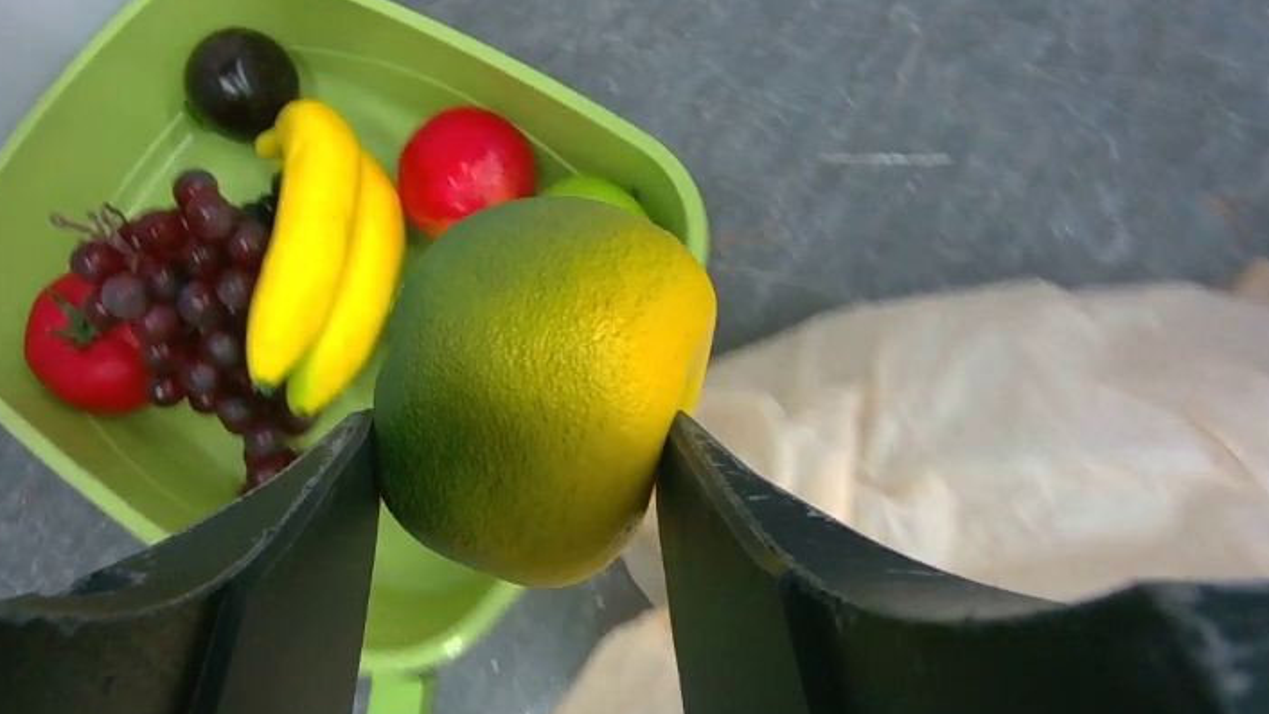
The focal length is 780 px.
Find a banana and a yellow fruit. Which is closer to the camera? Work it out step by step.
Banana: pixel (342, 349), depth ≈ 36.4 cm
Yellow fruit: pixel (554, 312), depth ≈ 12.7 cm
Comparison: 12.7 < 36.4
Closer to the camera: yellow fruit
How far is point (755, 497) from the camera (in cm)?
10.2
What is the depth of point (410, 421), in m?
0.13
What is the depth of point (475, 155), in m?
0.39
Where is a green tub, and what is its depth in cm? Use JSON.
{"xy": [97, 150], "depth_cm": 44.6}
